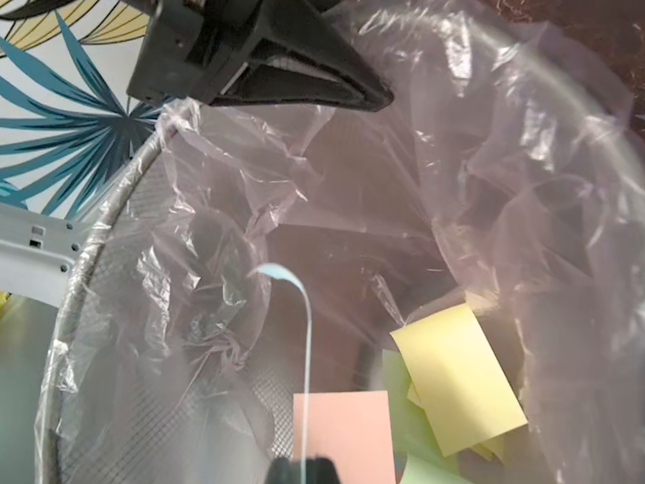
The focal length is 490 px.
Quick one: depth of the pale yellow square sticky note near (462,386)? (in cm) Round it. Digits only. 30
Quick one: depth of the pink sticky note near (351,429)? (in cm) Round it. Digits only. 26
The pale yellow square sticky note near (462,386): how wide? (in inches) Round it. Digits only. 2
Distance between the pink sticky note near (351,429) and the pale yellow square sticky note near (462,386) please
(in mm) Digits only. 82
